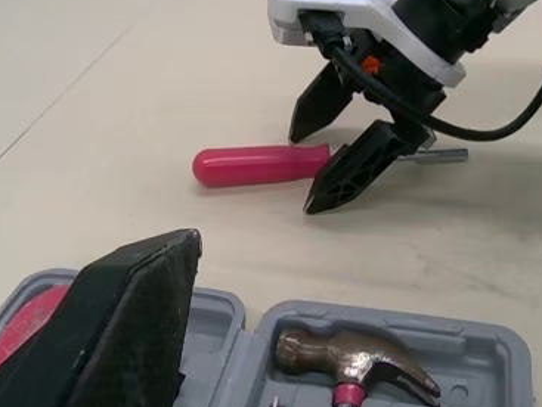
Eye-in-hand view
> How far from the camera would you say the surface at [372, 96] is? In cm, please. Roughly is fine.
31cm.
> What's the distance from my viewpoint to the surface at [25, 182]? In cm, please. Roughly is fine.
42cm.
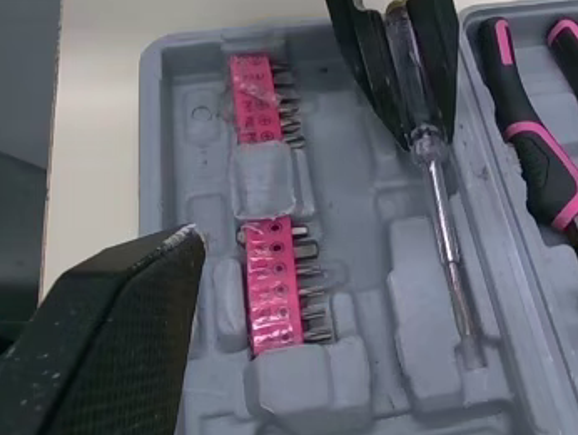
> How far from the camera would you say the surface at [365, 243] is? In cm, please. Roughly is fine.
23cm.
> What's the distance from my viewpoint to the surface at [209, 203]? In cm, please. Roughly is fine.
25cm.
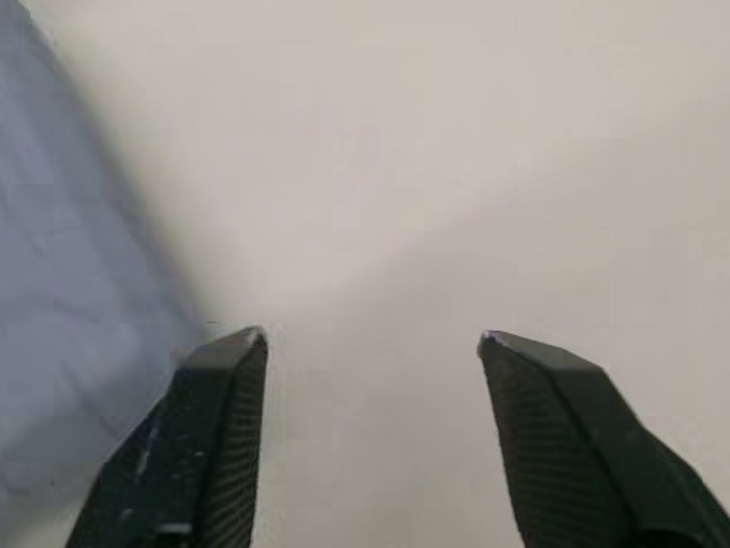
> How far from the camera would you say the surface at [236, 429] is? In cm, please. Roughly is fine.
7cm.
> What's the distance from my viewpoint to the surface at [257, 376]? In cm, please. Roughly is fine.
8cm.
